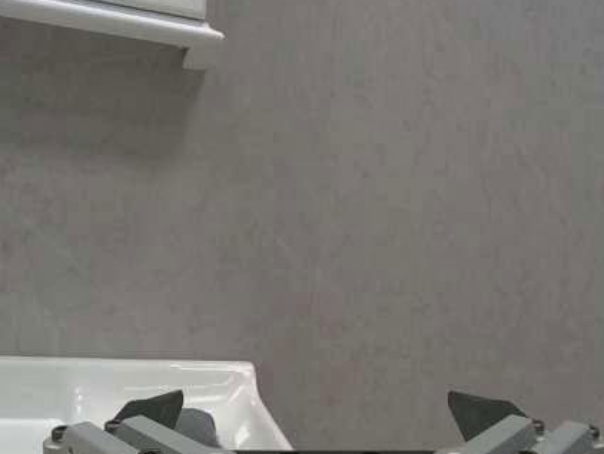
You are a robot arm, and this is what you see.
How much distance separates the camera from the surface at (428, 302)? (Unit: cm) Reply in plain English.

Somewhere near 81.4 centimetres.

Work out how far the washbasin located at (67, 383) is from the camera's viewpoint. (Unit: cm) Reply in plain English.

Around 64.4 centimetres.

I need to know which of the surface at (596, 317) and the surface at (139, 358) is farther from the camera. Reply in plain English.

The surface at (596, 317) is deeper.

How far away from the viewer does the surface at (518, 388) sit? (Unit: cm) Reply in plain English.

Depth: 86.4 centimetres.

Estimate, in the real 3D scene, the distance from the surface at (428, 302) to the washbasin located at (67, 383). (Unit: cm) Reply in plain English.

approx 49.7 centimetres

